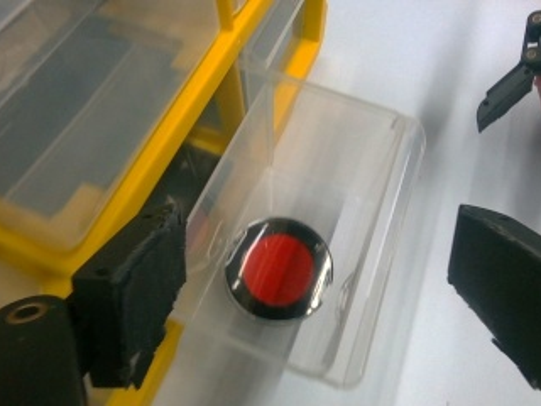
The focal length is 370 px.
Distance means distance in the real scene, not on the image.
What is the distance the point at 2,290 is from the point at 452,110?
1.037ft

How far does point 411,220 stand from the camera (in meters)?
0.257

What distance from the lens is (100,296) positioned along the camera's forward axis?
64 millimetres

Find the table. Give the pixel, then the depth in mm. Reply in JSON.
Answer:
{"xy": [467, 153], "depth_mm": 280}

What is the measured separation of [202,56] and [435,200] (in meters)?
0.194

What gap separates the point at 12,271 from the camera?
9.9 cm

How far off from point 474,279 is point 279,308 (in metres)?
0.128

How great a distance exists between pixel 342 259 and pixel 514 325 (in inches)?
6.79

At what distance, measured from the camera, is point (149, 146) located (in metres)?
0.139

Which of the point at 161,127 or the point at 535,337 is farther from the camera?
the point at 161,127

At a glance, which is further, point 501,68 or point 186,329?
point 501,68

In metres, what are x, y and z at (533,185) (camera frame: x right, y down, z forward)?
(0.197, -0.013, 0.265)

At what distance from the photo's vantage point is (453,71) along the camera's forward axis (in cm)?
31.9

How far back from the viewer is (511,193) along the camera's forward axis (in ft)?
0.861

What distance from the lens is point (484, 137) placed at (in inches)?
11.24

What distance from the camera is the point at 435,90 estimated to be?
309 mm

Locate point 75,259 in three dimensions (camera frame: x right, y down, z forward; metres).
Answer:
(-0.061, 0.018, 0.116)

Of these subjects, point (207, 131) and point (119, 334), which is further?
point (207, 131)
